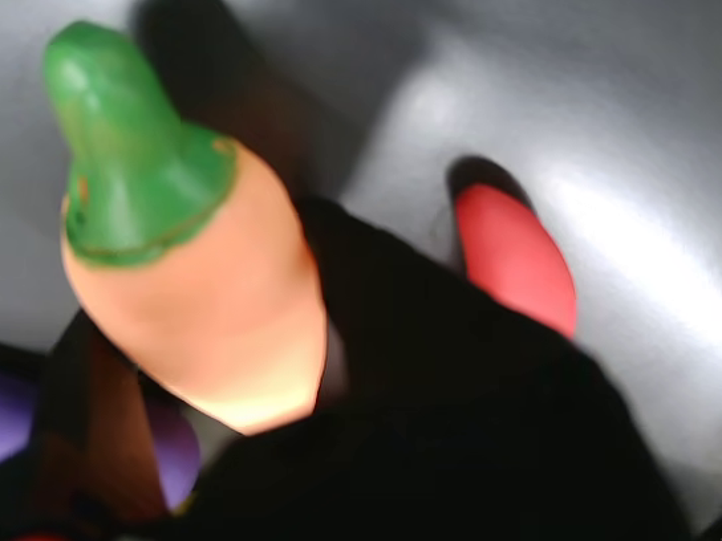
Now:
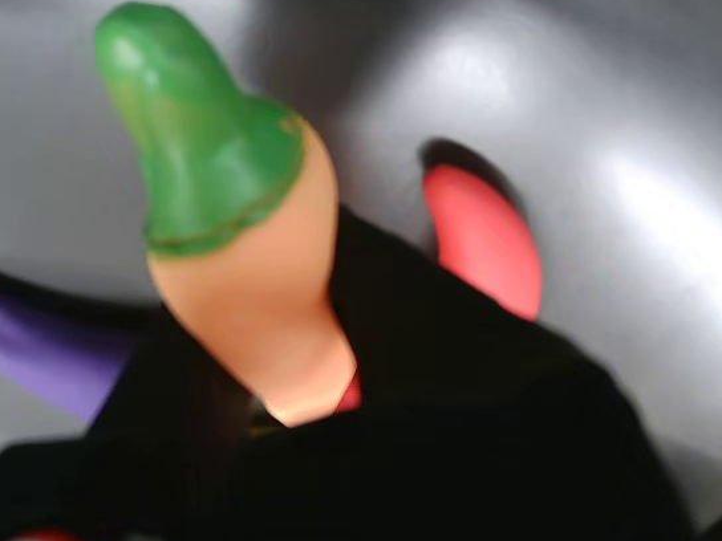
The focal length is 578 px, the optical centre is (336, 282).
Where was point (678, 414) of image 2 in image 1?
[684, 433]
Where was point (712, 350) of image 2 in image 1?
out of view
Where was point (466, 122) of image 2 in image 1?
[511, 132]
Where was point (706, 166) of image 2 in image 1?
out of view
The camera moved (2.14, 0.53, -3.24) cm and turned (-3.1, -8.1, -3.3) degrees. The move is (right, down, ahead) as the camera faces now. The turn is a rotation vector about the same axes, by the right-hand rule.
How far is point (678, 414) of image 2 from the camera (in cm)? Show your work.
Same point in image 1: (684, 433)
Lens distortion: too large to triangulate
Depth ≈ 22.4 cm
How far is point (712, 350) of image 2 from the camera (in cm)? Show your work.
Same point in image 1: out of view, so can't triangulate
Depth ≈ 19.1 cm
